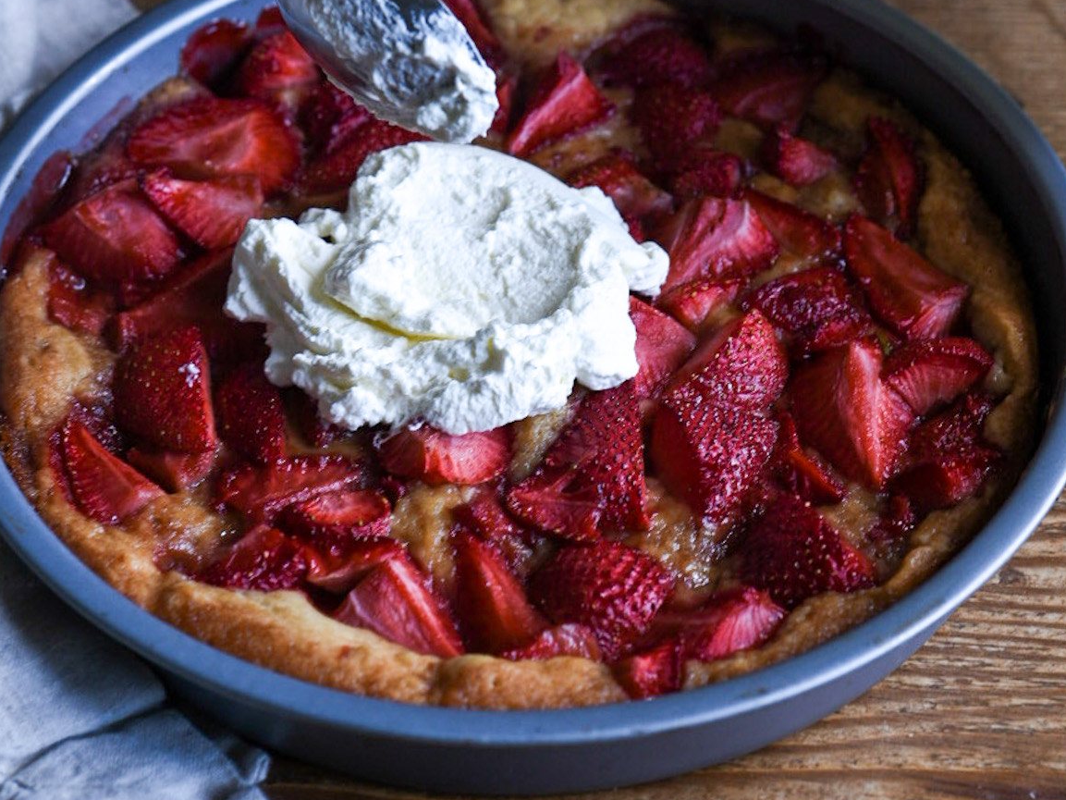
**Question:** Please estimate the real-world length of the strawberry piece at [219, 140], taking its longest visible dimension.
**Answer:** 1.5 inches

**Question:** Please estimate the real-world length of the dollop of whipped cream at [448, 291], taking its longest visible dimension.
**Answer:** 3.5 inches

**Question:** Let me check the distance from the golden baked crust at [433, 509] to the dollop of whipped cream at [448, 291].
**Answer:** 1.9 inches

